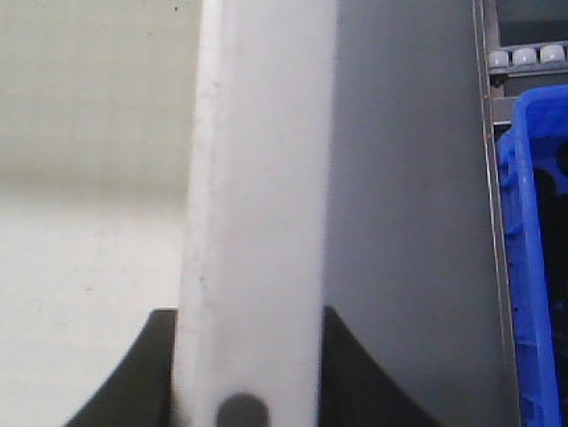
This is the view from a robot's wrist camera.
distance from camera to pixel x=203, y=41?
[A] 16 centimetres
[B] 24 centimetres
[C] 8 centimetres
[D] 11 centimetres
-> C
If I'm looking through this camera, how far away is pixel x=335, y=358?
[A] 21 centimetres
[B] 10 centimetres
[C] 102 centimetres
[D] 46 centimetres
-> B
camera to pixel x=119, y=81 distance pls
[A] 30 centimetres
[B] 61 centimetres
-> A
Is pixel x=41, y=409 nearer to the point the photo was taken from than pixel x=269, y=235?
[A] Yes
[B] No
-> B
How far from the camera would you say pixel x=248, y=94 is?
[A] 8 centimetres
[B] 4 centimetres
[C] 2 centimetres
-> A
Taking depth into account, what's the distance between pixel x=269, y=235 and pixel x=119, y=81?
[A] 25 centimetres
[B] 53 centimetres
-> A
